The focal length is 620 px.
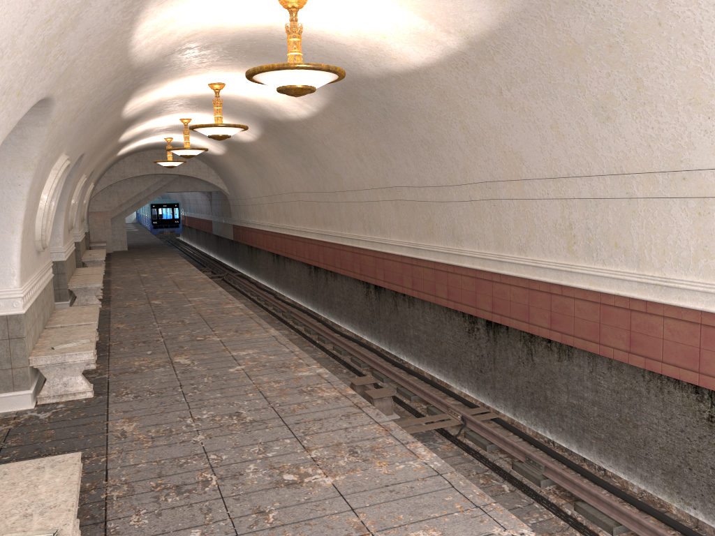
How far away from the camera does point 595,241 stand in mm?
6447

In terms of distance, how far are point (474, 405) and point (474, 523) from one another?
16.4ft

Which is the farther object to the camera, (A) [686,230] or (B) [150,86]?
(B) [150,86]

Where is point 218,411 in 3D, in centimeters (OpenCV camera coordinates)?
(-135, 139, 600)

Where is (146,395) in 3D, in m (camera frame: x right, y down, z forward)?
(-2.23, 1.35, 6.56)

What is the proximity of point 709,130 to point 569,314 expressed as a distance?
268cm

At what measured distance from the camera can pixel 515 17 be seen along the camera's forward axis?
5439mm

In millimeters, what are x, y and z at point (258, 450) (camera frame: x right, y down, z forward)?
(-805, 1488, 5048)

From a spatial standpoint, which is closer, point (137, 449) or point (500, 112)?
point (137, 449)

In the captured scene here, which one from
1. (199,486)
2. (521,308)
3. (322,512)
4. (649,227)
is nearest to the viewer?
(322,512)

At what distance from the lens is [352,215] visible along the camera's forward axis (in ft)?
42.3

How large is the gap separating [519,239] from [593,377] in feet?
6.15

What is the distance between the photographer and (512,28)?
5.62 m

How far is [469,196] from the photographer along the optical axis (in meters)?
8.49

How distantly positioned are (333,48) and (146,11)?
3.22 meters

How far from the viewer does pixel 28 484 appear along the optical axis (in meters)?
3.44

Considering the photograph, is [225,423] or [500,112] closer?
[225,423]

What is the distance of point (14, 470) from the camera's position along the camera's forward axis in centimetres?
361

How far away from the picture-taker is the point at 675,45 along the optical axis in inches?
181

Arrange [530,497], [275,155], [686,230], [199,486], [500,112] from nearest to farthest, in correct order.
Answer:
[199,486], [686,230], [530,497], [500,112], [275,155]

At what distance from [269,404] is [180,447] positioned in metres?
1.19

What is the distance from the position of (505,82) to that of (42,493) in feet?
18.0

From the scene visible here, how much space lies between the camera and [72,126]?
6.86m
